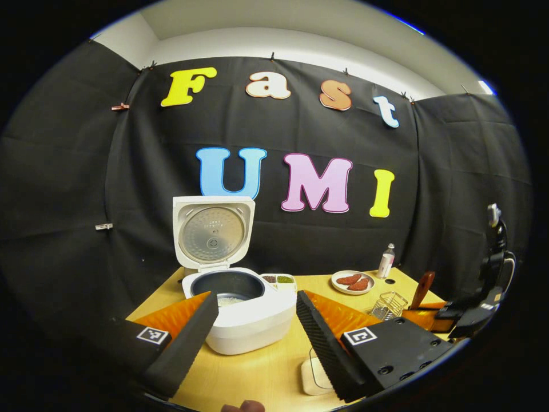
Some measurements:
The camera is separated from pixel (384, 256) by 0.75 m.
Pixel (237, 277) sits 0.54 m from the camera.
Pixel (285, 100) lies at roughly 0.76 m from the camera.
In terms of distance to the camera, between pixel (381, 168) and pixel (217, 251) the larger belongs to pixel (381, 168).
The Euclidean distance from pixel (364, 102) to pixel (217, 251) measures 1.10 m.
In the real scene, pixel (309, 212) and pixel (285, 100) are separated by 0.63 m, point to point.
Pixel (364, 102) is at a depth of 0.78 m.
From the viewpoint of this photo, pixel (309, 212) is 0.84 m away.
